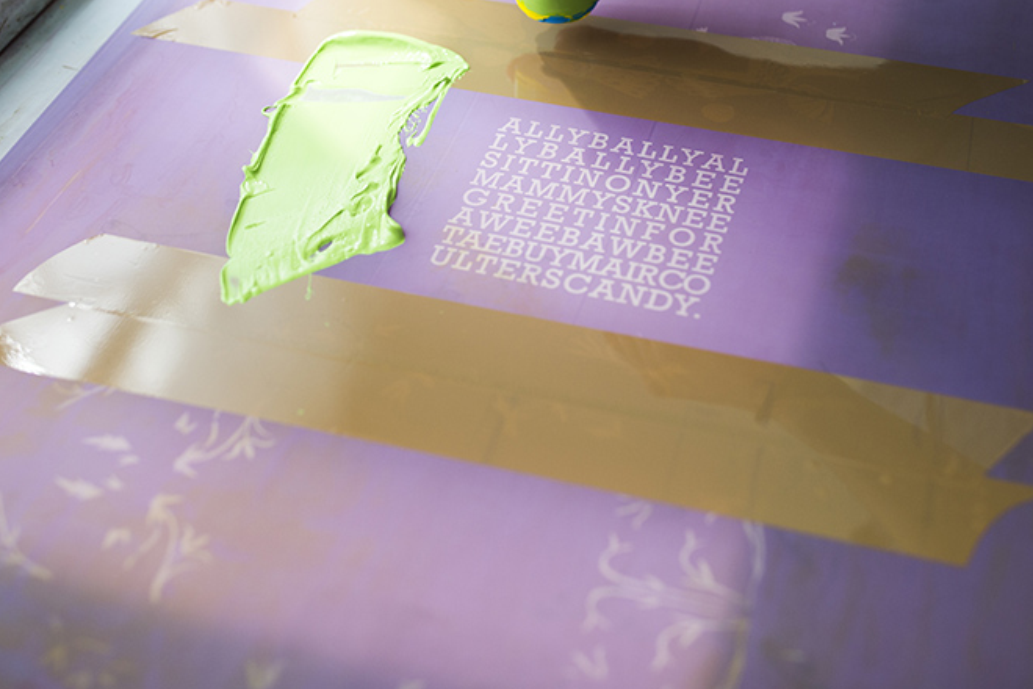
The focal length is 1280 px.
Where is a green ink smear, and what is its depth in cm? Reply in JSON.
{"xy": [335, 158], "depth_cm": 63.3}
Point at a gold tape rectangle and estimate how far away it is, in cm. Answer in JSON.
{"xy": [529, 395], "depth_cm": 53.9}
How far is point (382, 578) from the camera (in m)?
0.492
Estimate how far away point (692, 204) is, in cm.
60.7
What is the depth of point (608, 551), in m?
0.497
